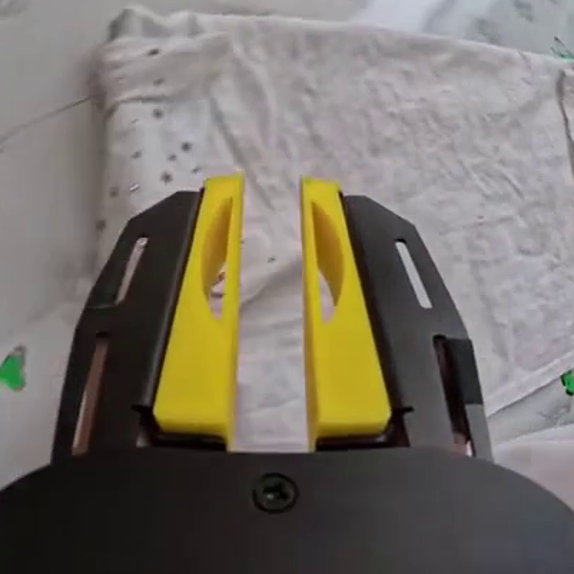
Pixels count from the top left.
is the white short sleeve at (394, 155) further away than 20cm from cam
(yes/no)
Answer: yes
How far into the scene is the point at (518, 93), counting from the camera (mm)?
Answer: I'd say 364mm.
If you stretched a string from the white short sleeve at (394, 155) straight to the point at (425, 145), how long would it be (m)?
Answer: approx 0.037m
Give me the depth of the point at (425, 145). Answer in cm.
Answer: Estimated at 32.0cm.
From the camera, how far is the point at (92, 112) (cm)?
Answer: Around 24.1cm.
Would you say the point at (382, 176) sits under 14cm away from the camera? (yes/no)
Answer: no
